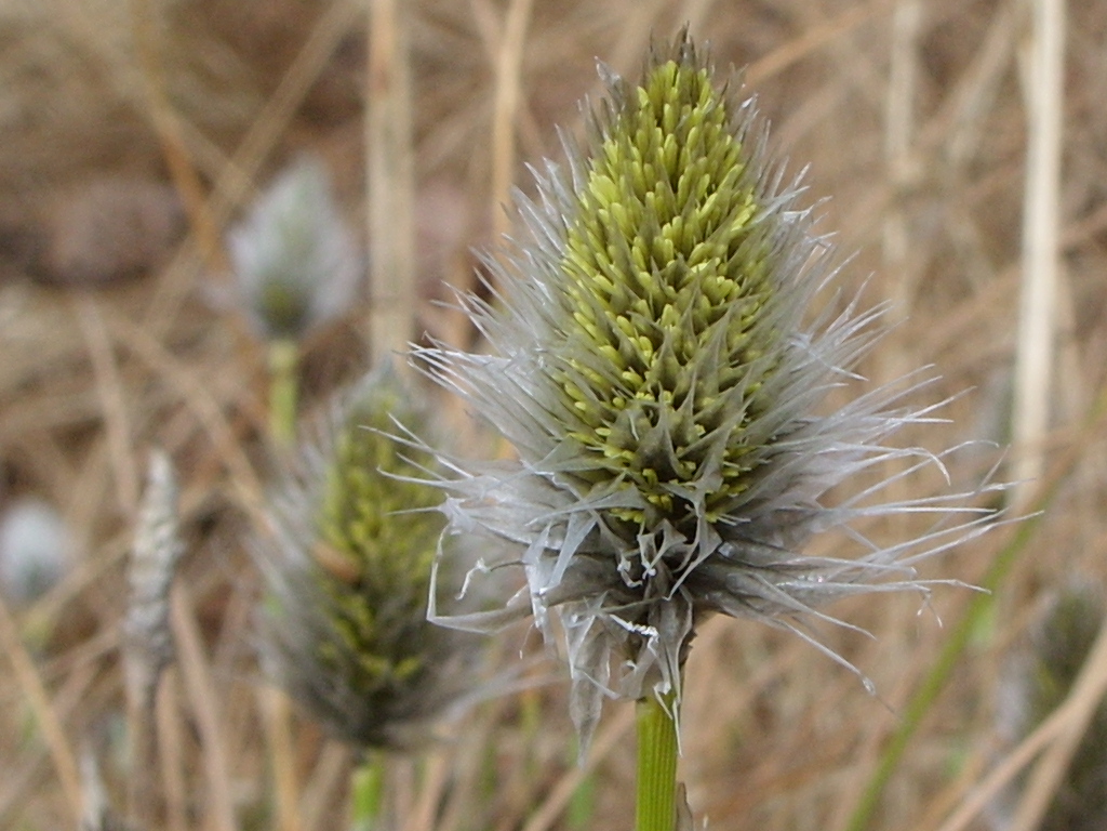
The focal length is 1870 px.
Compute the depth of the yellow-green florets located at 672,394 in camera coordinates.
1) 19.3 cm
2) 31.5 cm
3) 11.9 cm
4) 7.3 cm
4
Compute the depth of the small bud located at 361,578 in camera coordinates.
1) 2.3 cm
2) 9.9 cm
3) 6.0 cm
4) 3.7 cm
2
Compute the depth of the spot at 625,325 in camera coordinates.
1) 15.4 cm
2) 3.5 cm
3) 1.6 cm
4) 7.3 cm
4
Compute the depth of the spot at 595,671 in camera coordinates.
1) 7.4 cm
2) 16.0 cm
1
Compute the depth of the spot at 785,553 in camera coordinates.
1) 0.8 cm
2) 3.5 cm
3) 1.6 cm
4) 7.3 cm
4
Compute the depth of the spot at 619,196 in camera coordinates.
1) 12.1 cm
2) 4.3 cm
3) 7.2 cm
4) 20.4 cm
3
